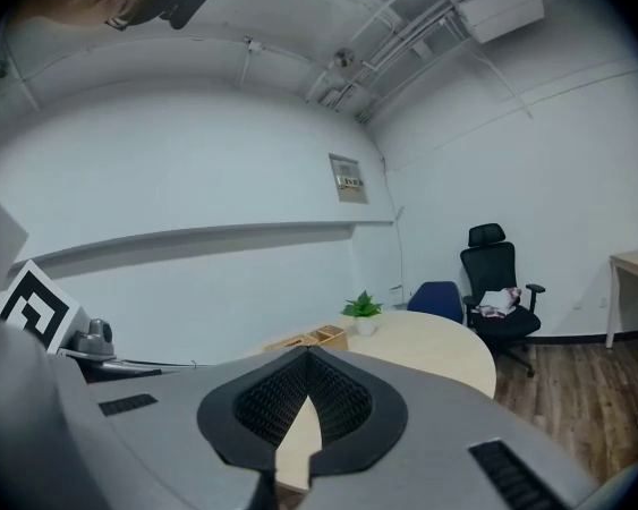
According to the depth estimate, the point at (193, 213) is 888mm from the camera.
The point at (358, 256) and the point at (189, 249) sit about 1453mm from each other.
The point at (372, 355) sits 541mm from the camera.
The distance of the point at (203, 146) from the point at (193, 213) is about 518mm.
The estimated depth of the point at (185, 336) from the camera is 858mm.
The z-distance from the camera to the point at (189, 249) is 961mm.
